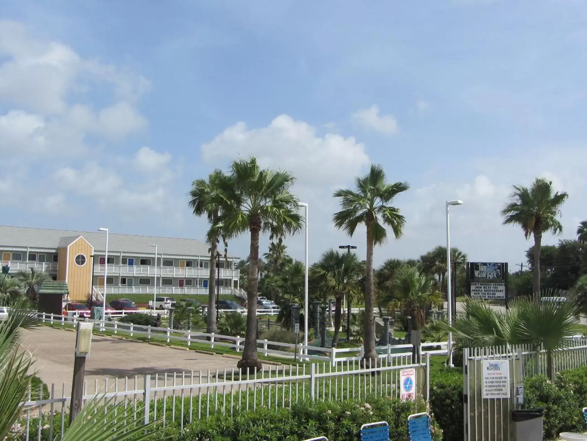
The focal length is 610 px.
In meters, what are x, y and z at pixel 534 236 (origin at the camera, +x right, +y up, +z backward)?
(12.44, -0.81, -31.64)

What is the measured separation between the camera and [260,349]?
82.0ft

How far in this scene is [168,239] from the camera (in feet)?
230

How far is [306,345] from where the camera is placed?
22.9 metres

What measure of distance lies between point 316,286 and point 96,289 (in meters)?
35.7

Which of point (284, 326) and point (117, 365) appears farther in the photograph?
point (284, 326)

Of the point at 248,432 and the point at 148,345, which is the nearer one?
the point at 248,432

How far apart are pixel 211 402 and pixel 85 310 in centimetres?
4380

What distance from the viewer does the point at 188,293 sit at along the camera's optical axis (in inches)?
2598

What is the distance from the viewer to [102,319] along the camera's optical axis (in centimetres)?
4100

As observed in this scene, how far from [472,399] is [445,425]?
38.4 inches

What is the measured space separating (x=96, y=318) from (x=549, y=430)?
114 feet

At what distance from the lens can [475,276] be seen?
74.4 feet

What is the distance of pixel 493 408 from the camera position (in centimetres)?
1003

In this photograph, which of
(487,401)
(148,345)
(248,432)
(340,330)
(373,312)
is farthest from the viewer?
(340,330)

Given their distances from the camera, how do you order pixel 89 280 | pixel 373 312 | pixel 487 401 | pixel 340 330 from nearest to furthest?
pixel 487 401
pixel 373 312
pixel 340 330
pixel 89 280

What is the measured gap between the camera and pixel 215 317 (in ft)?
111

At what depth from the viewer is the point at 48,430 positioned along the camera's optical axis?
6.31m

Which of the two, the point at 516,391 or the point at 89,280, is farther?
the point at 89,280

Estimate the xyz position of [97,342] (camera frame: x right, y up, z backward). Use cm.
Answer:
(-983, -610, -3049)

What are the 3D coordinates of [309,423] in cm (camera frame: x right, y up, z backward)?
(21, -276, -832)

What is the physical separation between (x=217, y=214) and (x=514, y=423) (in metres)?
14.0

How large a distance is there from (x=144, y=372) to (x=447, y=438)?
41.2 ft
